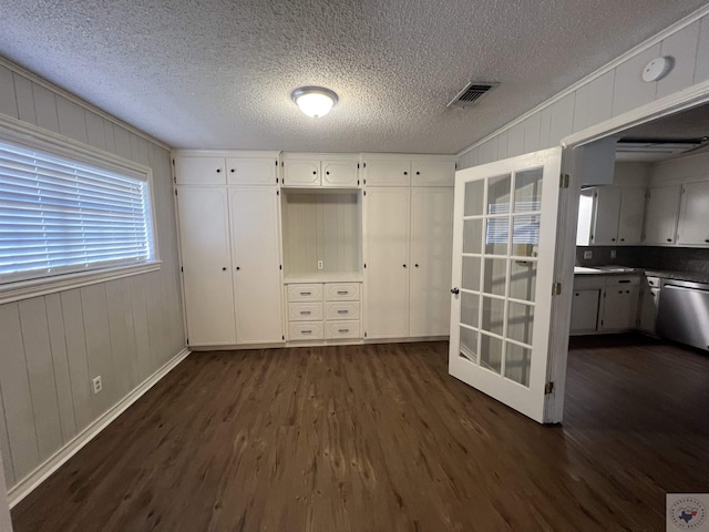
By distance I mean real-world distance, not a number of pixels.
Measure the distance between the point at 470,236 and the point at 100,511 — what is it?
10.2 feet

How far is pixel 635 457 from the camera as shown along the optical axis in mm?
1742

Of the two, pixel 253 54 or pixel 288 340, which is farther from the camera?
pixel 288 340

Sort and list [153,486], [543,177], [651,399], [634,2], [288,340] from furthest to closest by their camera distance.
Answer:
[288,340] > [651,399] > [543,177] > [153,486] > [634,2]

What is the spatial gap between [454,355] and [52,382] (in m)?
3.07

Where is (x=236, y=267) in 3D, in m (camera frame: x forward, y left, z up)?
(3.31, 1.42, -0.02)

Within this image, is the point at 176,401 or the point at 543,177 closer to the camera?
the point at 543,177

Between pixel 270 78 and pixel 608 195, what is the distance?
4.64 m

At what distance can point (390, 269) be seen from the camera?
3500 millimetres

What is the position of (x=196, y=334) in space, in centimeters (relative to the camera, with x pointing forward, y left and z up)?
(336, 193, -83)

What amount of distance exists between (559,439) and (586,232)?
131 inches

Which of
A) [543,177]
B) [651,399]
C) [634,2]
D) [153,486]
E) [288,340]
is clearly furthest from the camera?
[288,340]

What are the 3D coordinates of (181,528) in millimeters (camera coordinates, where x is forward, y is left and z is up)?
(1349, 853, -1289)

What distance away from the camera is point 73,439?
185cm

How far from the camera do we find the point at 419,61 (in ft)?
5.14

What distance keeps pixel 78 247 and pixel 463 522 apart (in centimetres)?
293

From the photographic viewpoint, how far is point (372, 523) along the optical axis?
136 centimetres

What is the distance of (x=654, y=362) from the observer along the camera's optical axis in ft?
9.82

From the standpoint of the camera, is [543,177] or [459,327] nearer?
[543,177]

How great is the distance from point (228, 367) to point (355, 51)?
3.07 metres

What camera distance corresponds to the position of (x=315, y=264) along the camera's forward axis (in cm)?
397

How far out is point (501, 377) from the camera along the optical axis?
2328 mm

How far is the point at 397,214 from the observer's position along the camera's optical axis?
3439 mm
